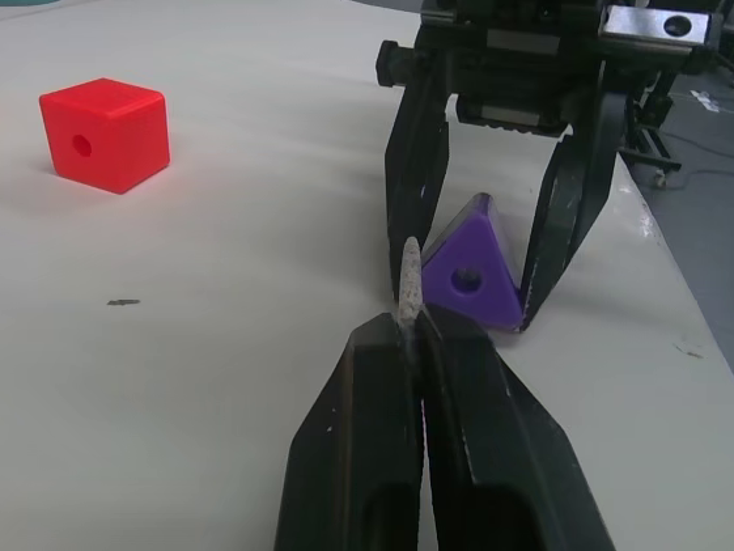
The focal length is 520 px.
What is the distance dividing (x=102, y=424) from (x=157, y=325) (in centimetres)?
3.1

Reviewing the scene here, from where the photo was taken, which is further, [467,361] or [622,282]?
[622,282]

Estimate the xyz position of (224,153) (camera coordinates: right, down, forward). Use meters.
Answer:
(-0.060, -0.051, 0.216)

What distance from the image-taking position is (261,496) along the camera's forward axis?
0.098 m

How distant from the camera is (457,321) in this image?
0.292 feet

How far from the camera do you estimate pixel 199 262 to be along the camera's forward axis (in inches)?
6.07

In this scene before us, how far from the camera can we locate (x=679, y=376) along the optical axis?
0.465 ft

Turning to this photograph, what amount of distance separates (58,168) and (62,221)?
0.031m

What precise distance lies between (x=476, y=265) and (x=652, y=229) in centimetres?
11.7

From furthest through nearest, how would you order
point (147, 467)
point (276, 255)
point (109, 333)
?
point (276, 255)
point (109, 333)
point (147, 467)

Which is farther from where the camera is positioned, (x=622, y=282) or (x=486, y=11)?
(x=622, y=282)

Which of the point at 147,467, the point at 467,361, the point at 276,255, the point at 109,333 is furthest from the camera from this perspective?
the point at 276,255

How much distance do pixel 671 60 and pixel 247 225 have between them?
0.439 ft

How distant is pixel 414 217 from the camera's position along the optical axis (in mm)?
147

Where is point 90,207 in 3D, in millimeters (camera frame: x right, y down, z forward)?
(-93, -23, 172)

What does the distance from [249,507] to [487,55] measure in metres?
0.138

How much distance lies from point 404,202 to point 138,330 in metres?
0.078

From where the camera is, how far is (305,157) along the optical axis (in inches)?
8.73

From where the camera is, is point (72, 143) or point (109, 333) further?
point (72, 143)

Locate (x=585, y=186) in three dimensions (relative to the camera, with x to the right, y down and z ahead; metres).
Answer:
(0.059, -0.024, 0.139)

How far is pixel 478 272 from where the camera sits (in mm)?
138

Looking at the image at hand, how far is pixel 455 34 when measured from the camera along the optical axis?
6.02 inches

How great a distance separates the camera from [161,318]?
0.437 feet
